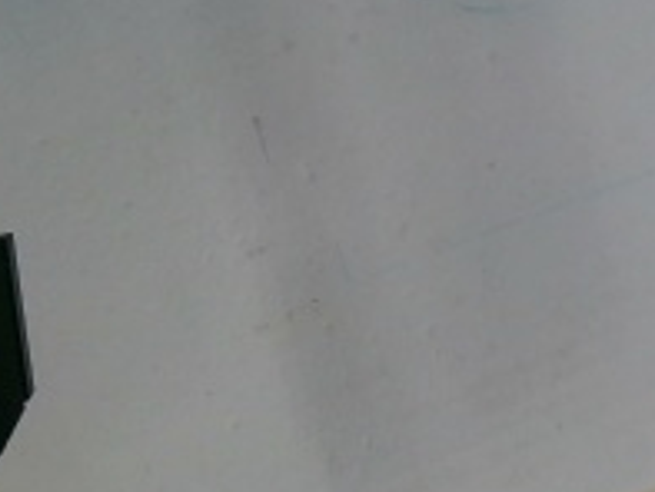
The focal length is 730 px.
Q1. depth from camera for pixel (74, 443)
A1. That's 25.6 cm.

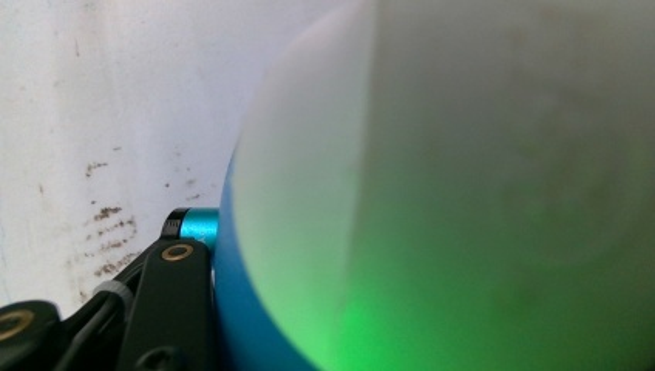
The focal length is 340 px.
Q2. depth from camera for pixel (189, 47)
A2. That's 24.9 cm.

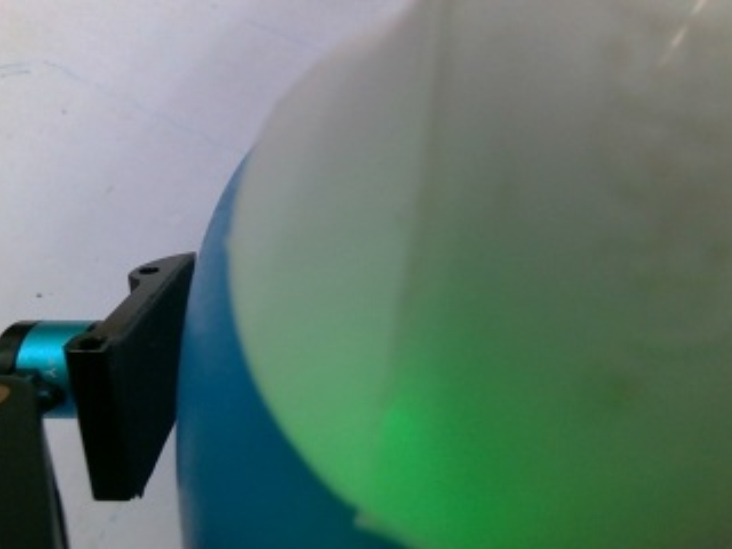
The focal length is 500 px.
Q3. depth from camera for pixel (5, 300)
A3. That's 20.5 cm.

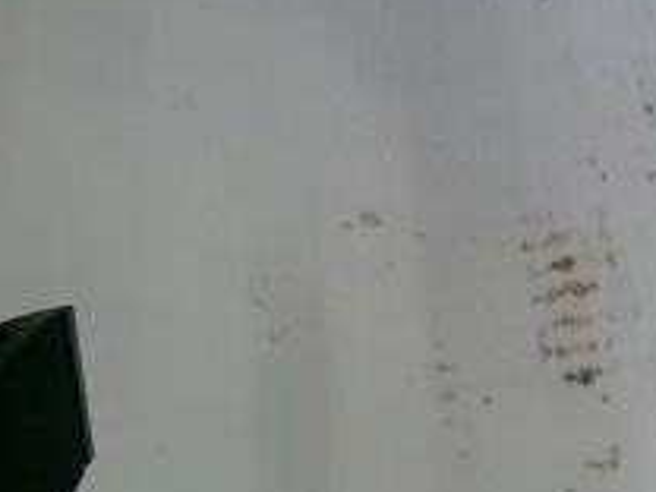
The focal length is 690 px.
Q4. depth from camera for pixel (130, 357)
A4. That's 24.9 cm.

